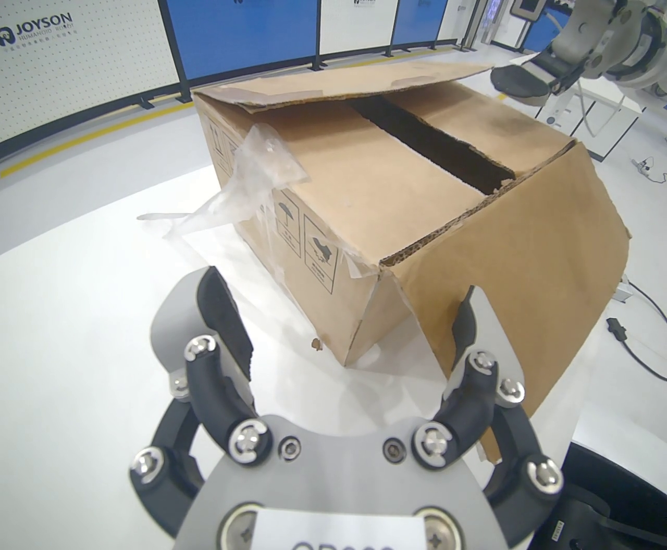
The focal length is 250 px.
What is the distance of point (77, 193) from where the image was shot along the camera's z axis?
120.3cm

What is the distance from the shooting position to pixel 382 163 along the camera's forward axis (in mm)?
172

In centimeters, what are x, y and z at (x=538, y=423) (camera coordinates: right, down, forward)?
(19.4, 14.5, 22.9)

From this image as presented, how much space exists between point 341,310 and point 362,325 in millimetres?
19

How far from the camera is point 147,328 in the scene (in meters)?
0.25

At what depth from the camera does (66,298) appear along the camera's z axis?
0.25 m

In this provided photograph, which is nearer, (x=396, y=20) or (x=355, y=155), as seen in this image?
(x=355, y=155)

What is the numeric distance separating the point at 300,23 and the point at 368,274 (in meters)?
3.15

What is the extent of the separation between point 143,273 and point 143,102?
7.424 ft

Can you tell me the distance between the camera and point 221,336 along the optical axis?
90 millimetres

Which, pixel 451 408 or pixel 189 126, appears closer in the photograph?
pixel 451 408

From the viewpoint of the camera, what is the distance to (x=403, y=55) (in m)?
3.23

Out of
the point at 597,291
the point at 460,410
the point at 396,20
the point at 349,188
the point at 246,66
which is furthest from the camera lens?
the point at 396,20

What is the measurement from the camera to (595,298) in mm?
198

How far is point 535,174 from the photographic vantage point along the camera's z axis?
0.562 ft

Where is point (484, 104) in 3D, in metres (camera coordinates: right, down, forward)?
(0.157, -0.184, 0.257)

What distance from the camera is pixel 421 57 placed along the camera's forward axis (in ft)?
10.70

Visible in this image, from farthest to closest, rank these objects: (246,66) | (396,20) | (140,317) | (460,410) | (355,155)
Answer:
(396,20) > (246,66) > (140,317) > (355,155) > (460,410)

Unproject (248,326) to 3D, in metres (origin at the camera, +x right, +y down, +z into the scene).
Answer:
(-0.095, 0.054, 0.259)

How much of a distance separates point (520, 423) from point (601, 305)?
21.8cm

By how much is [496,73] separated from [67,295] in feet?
1.65

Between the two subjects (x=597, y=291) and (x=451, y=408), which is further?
(x=597, y=291)

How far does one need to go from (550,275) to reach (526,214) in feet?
0.16
